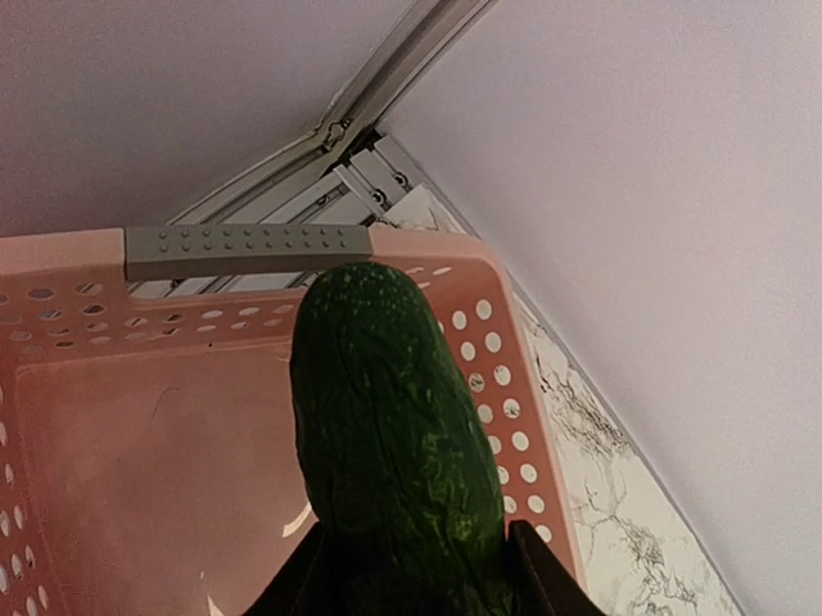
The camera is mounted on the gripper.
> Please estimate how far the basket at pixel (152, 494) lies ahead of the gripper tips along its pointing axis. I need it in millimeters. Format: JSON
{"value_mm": 37}
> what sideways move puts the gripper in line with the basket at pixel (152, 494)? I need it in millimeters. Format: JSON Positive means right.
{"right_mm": -109}
